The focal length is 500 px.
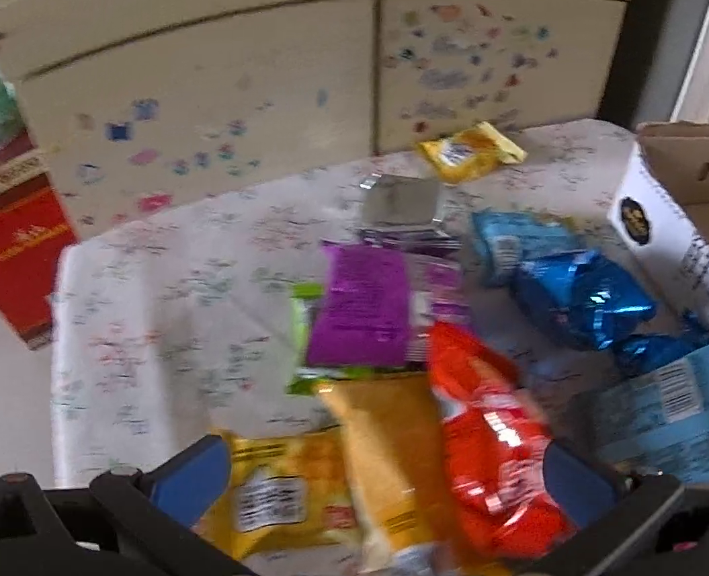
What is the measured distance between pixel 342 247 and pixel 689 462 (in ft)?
0.715

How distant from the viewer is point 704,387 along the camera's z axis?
0.193 metres

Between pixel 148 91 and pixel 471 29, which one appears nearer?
pixel 148 91

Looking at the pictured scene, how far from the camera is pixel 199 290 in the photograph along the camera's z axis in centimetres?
32.7

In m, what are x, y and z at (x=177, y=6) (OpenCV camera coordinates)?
(-0.118, -0.185, 0.277)

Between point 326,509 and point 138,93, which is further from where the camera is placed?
point 138,93

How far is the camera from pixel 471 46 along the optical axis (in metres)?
0.377

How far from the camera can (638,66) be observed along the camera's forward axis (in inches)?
18.81

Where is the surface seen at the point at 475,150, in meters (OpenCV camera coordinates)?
(0.101, -0.117, 0.405)

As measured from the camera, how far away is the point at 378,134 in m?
0.413

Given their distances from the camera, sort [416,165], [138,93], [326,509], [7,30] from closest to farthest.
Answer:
[326,509] < [7,30] < [138,93] < [416,165]

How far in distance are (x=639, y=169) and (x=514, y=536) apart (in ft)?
0.883

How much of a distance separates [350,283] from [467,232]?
0.416ft

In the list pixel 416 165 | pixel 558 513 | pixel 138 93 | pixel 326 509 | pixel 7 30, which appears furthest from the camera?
pixel 416 165

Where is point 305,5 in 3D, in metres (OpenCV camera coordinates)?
(-0.037, -0.198, 0.309)

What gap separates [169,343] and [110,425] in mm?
63

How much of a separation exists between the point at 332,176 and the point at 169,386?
0.722 ft

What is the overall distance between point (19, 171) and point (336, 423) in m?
0.470

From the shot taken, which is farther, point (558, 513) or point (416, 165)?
point (416, 165)

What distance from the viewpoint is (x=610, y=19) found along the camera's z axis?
0.390m

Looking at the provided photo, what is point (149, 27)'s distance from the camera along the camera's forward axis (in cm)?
27.9

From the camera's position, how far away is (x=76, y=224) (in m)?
0.360

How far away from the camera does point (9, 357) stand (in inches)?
24.49
